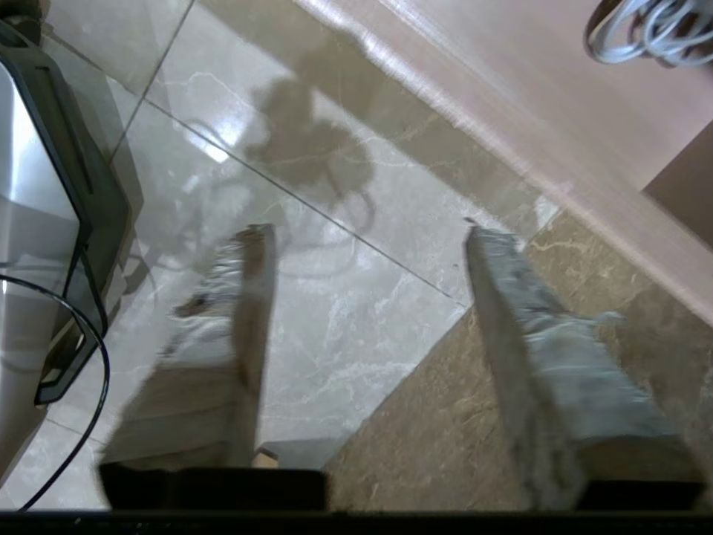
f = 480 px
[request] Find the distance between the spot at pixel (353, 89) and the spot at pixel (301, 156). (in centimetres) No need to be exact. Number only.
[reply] 10
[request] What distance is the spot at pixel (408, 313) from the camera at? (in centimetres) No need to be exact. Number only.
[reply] 68
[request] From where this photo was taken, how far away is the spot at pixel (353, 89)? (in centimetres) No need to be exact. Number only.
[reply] 54
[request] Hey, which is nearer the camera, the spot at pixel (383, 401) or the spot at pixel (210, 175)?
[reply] spot at pixel (210, 175)
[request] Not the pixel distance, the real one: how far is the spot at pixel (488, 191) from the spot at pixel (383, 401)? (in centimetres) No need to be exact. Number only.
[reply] 36
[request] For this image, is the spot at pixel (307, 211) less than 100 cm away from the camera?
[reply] yes
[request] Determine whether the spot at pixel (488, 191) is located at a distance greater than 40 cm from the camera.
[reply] yes
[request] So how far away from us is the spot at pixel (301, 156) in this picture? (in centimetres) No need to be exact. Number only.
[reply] 57
